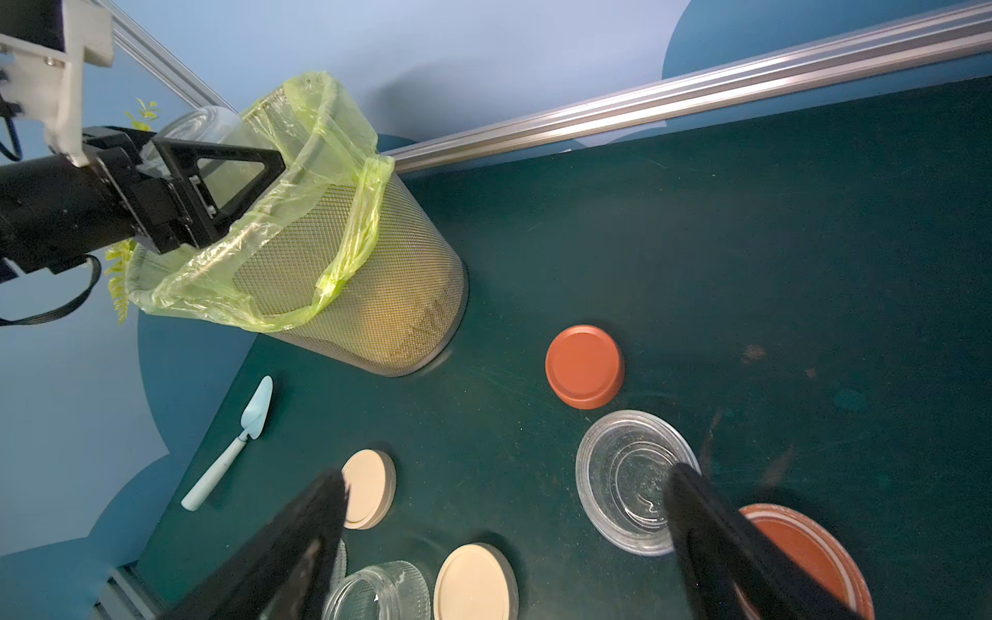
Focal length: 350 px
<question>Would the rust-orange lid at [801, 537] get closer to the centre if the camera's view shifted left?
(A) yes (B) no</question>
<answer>B</answer>
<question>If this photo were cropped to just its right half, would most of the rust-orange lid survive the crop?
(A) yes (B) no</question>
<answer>A</answer>
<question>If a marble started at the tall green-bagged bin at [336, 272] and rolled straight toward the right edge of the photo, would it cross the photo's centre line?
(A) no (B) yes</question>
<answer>B</answer>
